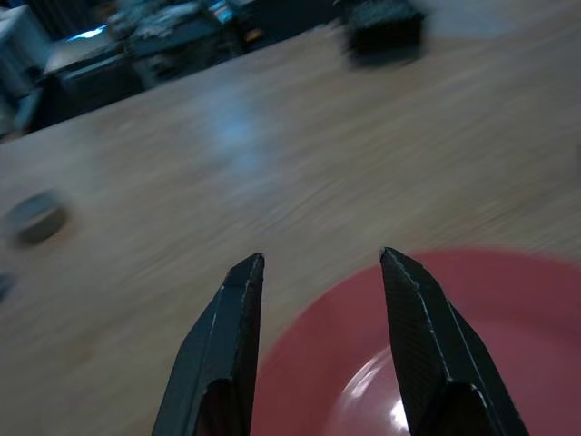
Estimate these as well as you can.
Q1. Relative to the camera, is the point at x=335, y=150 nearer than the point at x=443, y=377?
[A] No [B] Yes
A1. [A]

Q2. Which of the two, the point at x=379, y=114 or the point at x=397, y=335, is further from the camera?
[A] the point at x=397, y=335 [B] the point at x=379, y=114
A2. [B]

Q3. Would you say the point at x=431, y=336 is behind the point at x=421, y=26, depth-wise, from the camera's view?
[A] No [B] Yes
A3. [A]

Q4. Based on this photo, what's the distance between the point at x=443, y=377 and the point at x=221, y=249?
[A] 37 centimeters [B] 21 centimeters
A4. [B]

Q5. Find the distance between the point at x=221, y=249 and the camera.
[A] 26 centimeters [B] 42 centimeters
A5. [A]

